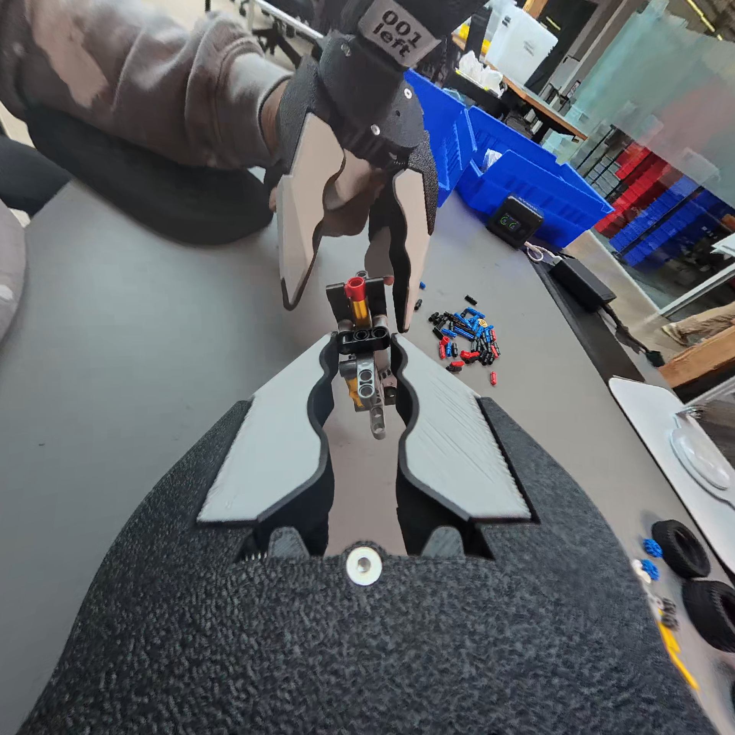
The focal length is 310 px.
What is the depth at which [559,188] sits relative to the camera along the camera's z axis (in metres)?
0.56

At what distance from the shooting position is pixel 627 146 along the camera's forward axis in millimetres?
4064

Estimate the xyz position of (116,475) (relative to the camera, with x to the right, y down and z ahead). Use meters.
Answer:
(-0.121, 0.052, 0.148)

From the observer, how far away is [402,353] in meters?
0.12

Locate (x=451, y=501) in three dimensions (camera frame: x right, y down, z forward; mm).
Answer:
(18, 29, 66)

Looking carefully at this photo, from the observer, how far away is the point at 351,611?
0.05m

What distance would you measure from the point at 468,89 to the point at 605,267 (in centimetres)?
251.6

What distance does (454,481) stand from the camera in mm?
70

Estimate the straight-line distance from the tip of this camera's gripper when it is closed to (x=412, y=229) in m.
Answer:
0.09

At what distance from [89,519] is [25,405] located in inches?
2.60

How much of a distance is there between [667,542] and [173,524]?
1.214ft

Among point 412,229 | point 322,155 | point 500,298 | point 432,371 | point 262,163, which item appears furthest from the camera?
point 500,298

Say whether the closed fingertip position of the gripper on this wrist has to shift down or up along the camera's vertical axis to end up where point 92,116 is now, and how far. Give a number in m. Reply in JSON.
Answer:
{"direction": "up", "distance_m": 0.184}

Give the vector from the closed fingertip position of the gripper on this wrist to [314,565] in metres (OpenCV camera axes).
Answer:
(-0.009, 0.048, -0.101)

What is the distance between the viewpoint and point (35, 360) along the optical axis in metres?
0.16

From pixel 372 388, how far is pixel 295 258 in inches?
3.16

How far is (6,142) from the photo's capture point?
296mm

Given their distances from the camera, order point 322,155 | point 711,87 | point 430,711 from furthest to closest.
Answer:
point 711,87
point 322,155
point 430,711

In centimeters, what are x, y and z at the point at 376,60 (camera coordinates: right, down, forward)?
(0.5, -18.2, 18.3)

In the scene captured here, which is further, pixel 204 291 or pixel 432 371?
pixel 204 291

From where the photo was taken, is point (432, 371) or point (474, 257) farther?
point (474, 257)

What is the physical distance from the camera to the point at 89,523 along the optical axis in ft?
0.44

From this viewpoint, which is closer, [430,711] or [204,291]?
[430,711]

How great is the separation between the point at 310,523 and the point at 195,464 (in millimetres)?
31

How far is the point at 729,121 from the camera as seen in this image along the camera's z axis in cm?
315.4

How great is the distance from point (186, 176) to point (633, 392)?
56.6 cm

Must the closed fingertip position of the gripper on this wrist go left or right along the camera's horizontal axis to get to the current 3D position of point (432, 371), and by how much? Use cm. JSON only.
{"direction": "right", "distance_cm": 2.3}
